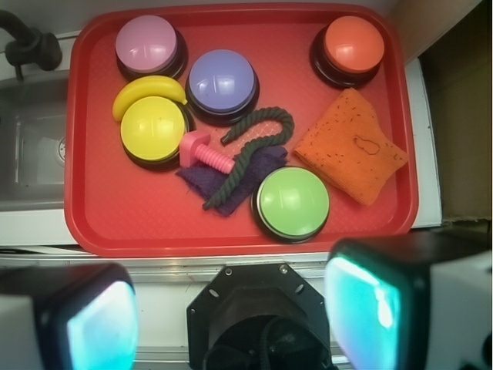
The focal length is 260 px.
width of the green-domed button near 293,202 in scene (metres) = 0.08
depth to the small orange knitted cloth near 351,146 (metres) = 0.28
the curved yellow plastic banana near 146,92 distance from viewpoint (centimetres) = 28
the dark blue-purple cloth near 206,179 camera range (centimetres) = 30
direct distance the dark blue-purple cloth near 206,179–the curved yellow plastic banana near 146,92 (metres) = 0.12
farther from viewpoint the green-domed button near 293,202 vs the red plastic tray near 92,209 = red plastic tray
